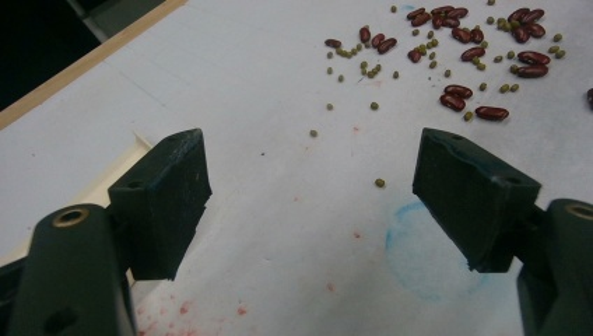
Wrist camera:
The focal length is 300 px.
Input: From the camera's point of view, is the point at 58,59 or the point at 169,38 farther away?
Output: The point at 58,59
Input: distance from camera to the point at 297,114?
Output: 22 cm
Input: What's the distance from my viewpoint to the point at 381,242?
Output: 15 cm
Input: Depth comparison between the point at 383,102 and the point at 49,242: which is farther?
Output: The point at 383,102
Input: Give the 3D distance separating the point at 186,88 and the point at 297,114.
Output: 12 cm
